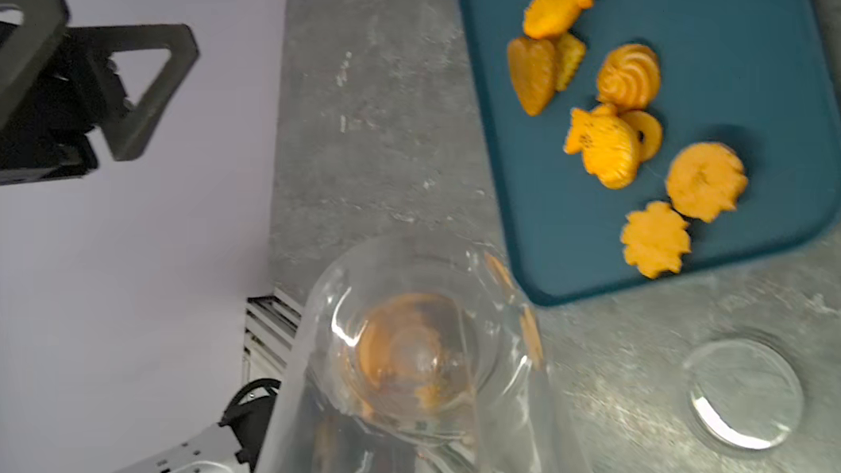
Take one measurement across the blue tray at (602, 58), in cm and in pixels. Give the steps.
Real span ≈ 22.9 cm
Endpoints: (476, 88), (812, 10)
Span in pixels = √((812 - 476)² + (88 - 10)²) = 345 px
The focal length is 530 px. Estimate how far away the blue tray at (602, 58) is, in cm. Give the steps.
Distance from the camera = focal length × real span / span in pixels = 530 × 22.9 / 345 = 35.2 cm
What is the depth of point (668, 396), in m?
0.350
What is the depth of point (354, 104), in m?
0.591
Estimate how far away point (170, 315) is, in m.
0.744
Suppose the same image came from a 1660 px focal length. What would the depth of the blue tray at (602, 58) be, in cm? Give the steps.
Distance from the camera = focal length × real span / span in pixels = 1660 × 22.9 / 345 = 110.2 cm
